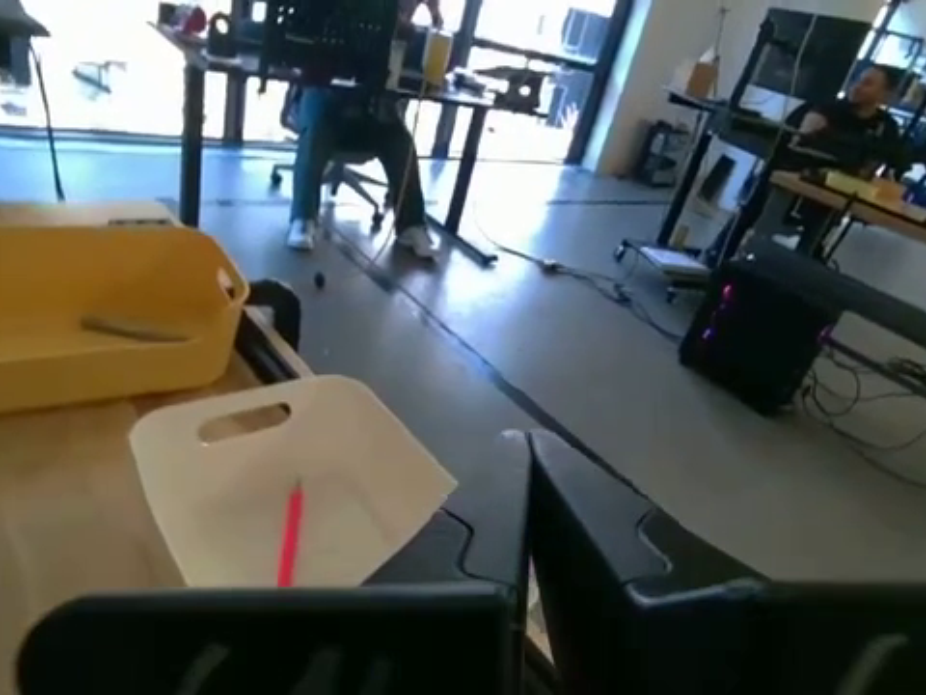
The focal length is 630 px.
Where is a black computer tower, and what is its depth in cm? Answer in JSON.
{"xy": [757, 336], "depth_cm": 255.8}
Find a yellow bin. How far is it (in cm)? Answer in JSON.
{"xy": [62, 315], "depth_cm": 49.8}
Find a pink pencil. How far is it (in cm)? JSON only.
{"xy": [290, 551], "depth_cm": 36.8}
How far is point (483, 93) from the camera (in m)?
2.893
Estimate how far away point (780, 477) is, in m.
2.185
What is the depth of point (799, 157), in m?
2.940
